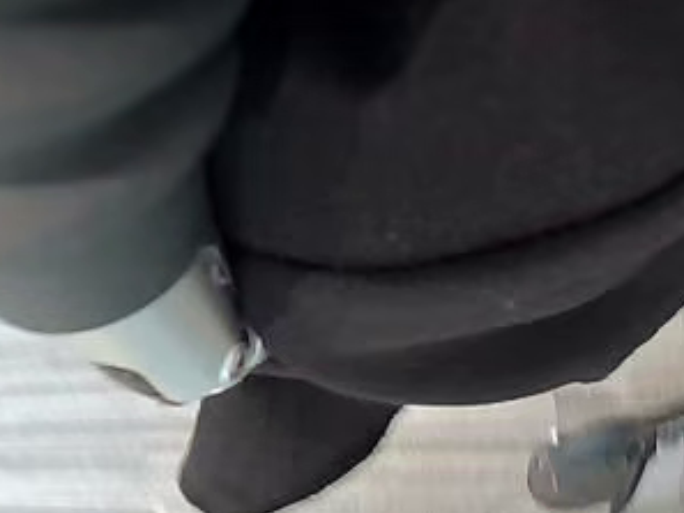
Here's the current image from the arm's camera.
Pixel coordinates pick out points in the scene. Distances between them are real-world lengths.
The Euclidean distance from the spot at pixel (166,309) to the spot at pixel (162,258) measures 1.1 cm.
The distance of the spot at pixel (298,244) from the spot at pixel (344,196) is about 0.9 cm.
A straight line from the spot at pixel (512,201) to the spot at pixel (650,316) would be 6.8 cm long.
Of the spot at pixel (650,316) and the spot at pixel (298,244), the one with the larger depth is the spot at pixel (650,316).
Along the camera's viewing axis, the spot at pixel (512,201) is 8.3 cm out.
